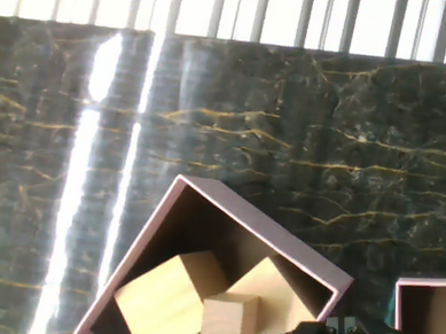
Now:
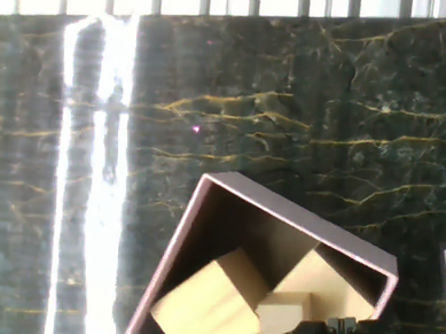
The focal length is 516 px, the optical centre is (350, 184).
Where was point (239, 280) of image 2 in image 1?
[197, 277]
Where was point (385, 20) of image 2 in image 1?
[371, 58]
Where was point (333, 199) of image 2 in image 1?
[303, 216]
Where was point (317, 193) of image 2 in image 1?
[289, 209]
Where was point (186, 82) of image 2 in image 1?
[187, 94]
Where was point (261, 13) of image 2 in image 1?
[262, 40]
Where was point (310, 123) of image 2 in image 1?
[291, 143]
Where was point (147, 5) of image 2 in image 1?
[163, 23]
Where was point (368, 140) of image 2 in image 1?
[342, 165]
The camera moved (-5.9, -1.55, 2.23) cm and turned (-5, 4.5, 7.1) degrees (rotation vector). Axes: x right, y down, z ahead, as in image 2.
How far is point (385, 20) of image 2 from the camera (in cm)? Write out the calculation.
Match in image 1: (371, 58)
Lens distortion: small
With the camera's turn undone = (371, 58) rotated by (5, -4.5, -7.1) degrees = (312, 10)
Disparity in x = 312 − 385 = -73 px
Pixels from centre = 312 − 350 = -38 px
Depth = (focal length × move right − pixels from centre × move ahead) / disparity = (516 × (-5.9) − (-38) × 2.23) / (-73) = (-3044.4 − (-84.74)) / (-73) = -2959.66 / (-73) = 40.5 cm
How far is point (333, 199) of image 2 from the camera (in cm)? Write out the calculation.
Match in image 1: (303, 216)
Lens distortion: small
With the camera's turn undone = (303, 216) rotated by (5, -4.5, -7.1) degrees = (264, 179)
Disparity in x = 264 − 333 = -69 px
Pixels from centre = 264 − 350 = -86 px
Depth = (focal length × move right − pixels from centre × move ahead) / disparity = (516 × (-5.9) − (-86) × 2.23) / (-69) = (-3044.4 − (-191.78)) / (-69) = -2852.62 / (-69) = 41.3 cm
